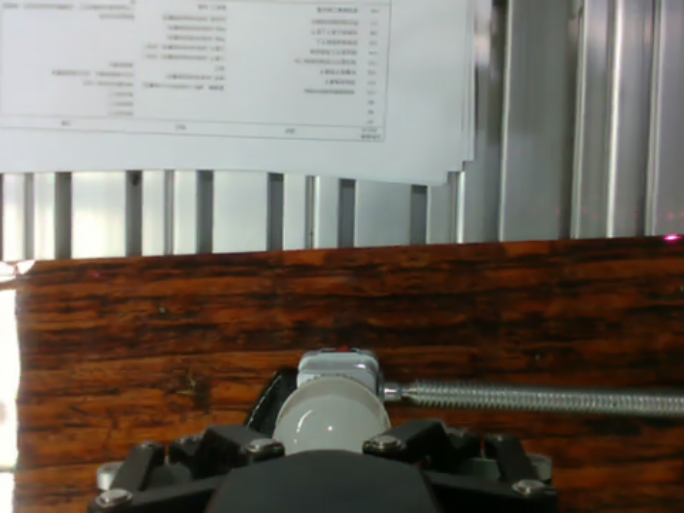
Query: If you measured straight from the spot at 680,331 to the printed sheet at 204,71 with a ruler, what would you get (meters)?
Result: Roughly 0.293 metres.
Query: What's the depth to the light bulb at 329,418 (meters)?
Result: Roughly 0.217 metres.
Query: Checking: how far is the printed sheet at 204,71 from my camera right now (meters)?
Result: Roughly 0.350 metres.
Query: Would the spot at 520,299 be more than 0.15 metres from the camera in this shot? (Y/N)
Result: Y.
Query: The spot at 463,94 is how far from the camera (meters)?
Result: Roughly 0.347 metres.
